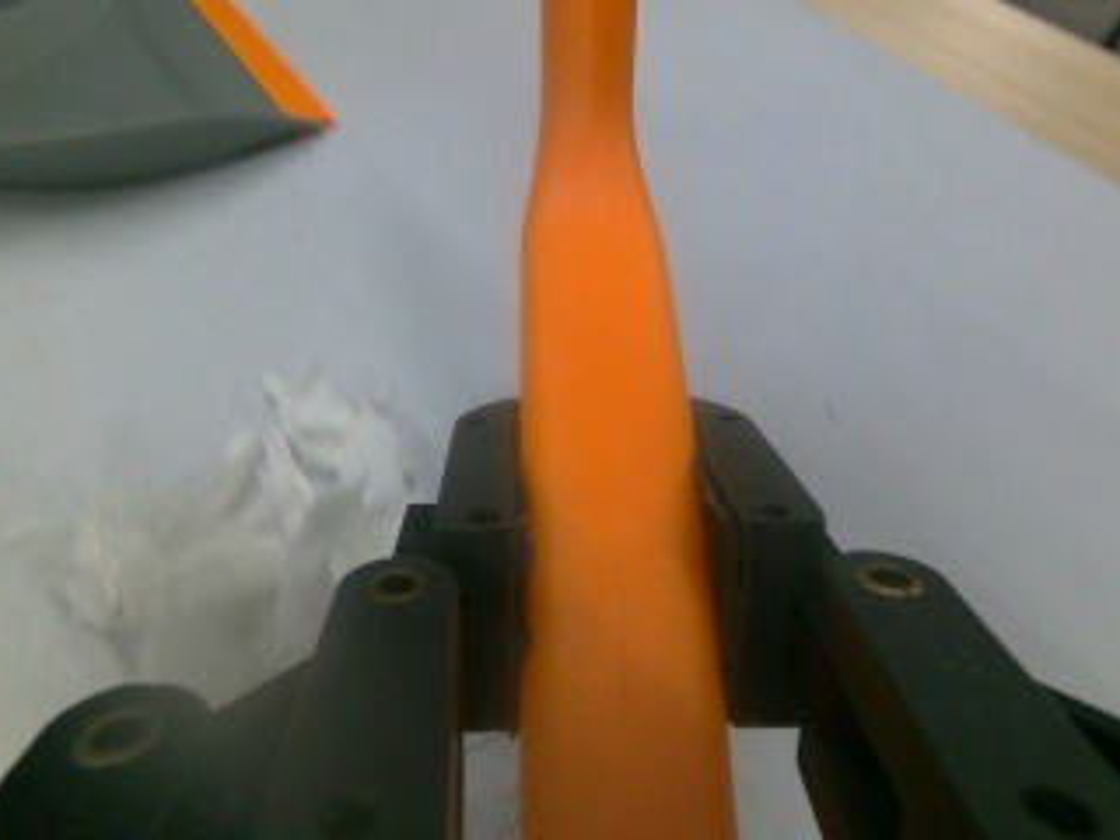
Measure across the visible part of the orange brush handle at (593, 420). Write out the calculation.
Physical size ~ 2.0 cm
Edges: (523, 423), (691, 418)
Apparent size = sqrt((691 - 523)**2 + (423 - 418)**2) = 168 px
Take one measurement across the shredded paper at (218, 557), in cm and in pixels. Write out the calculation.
Physical size ~ 8.0 cm
Edges: (96, 632), (401, 446)
Apparent size = sqrt((401 - 96)**2 + (632 - 446)**2) = 357 px
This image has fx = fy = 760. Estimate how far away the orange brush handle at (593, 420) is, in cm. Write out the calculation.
Distance from the camera = focal length * physical size / apparent size = 760 * 2.0 / 168 = 9.0 cm
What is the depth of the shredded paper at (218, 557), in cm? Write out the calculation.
Distance from the camera = focal length * physical size / apparent size = 760 * 8.0 / 357 = 17.0 cm
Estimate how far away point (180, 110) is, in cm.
27.4
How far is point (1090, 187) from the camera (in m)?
0.237
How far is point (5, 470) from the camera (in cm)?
19.5
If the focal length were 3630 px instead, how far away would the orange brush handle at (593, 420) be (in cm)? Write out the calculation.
Distance from the camera = focal length * physical size / apparent size = 3630 * 2.0 / 168 = 43.2 cm
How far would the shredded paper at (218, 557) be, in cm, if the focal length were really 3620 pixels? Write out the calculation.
Distance from the camera = focal length * physical size / apparent size = 3620 * 8.0 / 357 = 81.1 cm
